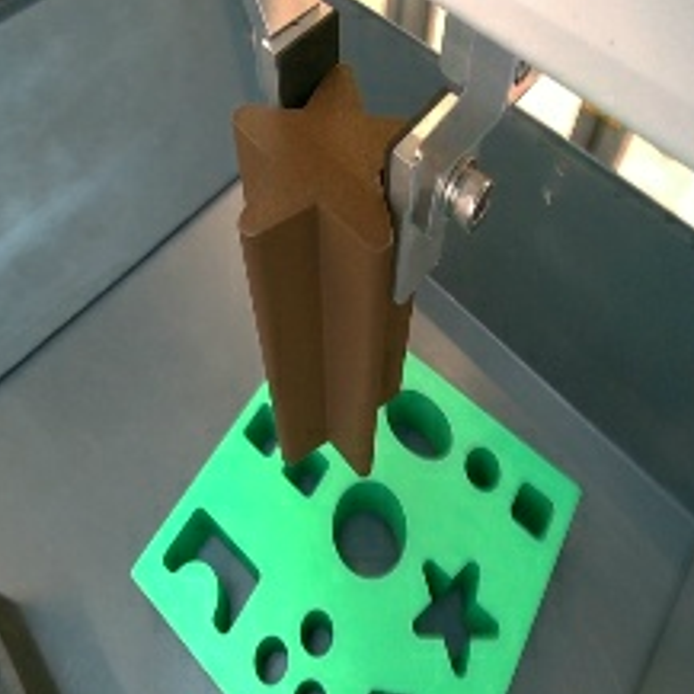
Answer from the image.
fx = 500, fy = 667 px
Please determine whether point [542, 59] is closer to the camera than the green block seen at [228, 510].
yes
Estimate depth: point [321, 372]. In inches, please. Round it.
The camera is 6 in from point [321, 372].
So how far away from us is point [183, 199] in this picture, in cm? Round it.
Its depth is about 53 cm.
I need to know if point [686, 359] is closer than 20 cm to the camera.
no
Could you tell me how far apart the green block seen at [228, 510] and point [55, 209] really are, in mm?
Just about 278 mm.
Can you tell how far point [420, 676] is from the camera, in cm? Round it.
31 cm from the camera.
